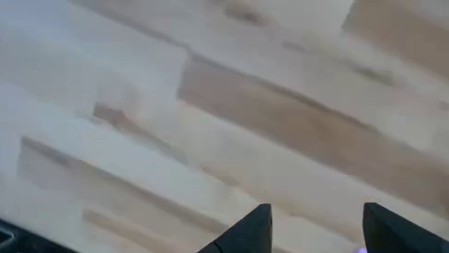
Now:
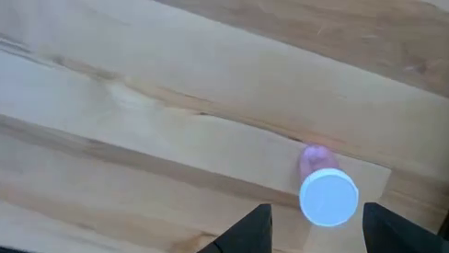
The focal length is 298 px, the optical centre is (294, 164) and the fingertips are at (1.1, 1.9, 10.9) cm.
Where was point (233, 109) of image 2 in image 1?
[315, 215]
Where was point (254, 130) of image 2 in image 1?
[327, 232]
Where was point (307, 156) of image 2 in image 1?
out of view
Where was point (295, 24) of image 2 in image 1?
[365, 169]
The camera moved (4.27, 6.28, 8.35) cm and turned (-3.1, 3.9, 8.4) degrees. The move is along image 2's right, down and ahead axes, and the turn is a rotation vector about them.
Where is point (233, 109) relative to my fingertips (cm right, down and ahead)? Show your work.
Same point in image 1: (315, 215)
Lens distortion: small
With the camera's turn undone = (315, 215) rotated by (3.1, -3.9, -8.4) degrees = (301, 196)
Parallax in y = 196 - 109 = 87 px
Pixels from centre = 196 - 164 = 32 px
Depth = (focal length · move down - pixels from centre · move ahead) / parallax = (298 · 6.28 - 32 · 8.35) / 87 = (1871.44 - 267.2) / 87 = 1604.24 / 87 = 18.4 cm
Right of the camera = (x - centre x) · depth / focal length = (233 - 294) · 18.4 / 298 = -3.8 cm
Down from the camera = (y - centre y) · depth / focal length = (109 - 164) · 18.4 / 298 = -3.4 cm
From the fingertips = (right, down, depth) - fingertips = (-3.8, -3.4, 18.4) - (1.1, 1.9, 10.9) = (-4.9, -5.3, 7.5) cm
Would the fingertips close on that exact spot? no
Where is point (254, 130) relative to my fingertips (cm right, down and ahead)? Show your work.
Same point in image 1: (327, 232)
Lens distortion: small
With the camera's turn undone = (327, 232) rotated by (3.1, -3.9, -8.4) degrees = (315, 211)
Parallax in y = 211 - 130 = 81 px
Pixels from centre = 211 - 164 = 47 px
Depth = (focal length · move down - pixels from centre · move ahead) / parallax = (298 · 6.28 - 47 · 8.35) / 81 = (1871.44 - 392.45) / 81 = 1478.99 / 81 = 18.3 cm
Right of the camera = (x - centre x) · depth / focal length = (254 - 294) · 18.3 / 298 = -2.5 cm
Down from the camera = (y - centre y) · depth / focal length = (130 - 164) · 18.3 / 298 = -2.1 cm
From the fingertips = (right, down, depth) - fingertips = (-2.5, -2.1, 18.3) - (1.1, 1.9, 10.9) = (-3.6, -4.0, 7.4) cm
Would the fingertips close on that exact spot? no
